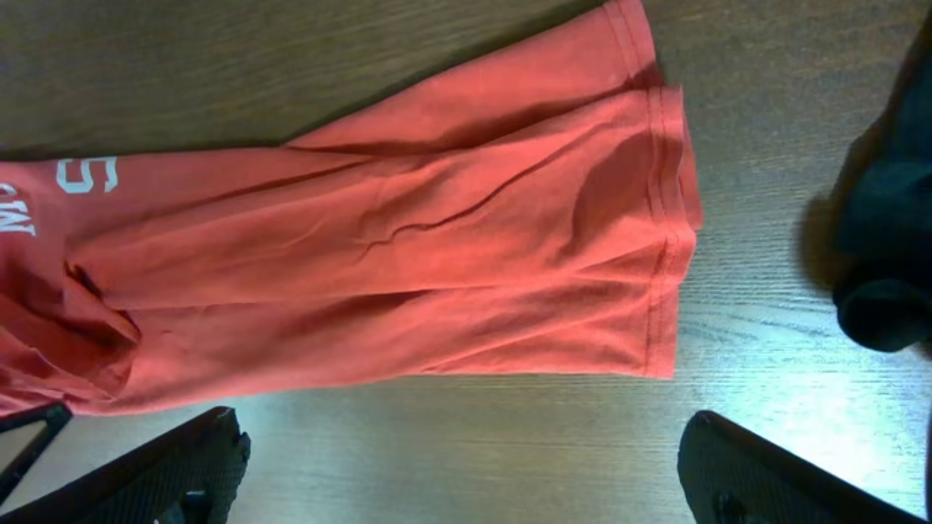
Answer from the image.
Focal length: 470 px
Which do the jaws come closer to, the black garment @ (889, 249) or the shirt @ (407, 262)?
the shirt

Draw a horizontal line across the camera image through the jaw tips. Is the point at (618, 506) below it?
yes

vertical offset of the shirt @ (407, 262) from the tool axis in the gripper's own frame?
down: 1.6 inches

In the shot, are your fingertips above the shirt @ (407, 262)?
no

